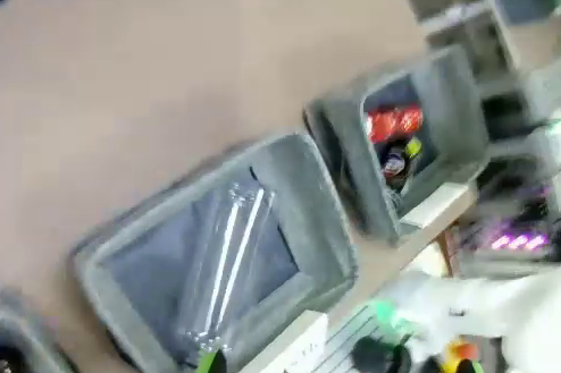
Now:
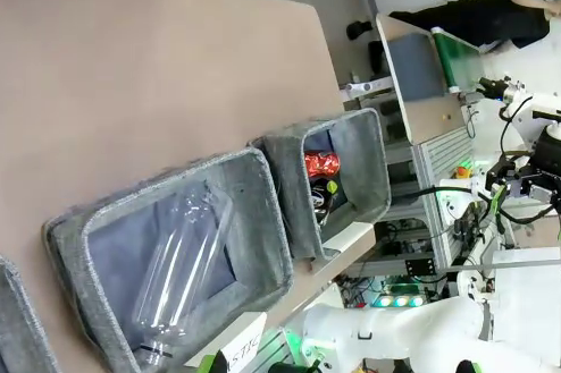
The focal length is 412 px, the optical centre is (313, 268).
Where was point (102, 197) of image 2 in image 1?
[128, 207]
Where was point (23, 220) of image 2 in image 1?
[44, 249]
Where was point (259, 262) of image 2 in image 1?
[323, 250]
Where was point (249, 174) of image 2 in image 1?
[297, 155]
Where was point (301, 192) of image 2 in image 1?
[367, 165]
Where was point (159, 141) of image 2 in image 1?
[189, 128]
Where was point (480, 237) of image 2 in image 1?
out of view
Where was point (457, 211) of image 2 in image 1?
out of view
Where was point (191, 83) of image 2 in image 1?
[222, 52]
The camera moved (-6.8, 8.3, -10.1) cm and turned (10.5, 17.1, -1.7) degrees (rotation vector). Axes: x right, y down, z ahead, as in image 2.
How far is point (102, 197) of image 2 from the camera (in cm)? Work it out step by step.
Same point in image 1: (128, 207)
Lens distortion: too large to triangulate
Depth ≈ 45.9 cm
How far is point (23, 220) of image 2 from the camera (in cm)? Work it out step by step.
Same point in image 1: (44, 249)
Lens distortion: too large to triangulate
Depth ≈ 37.7 cm
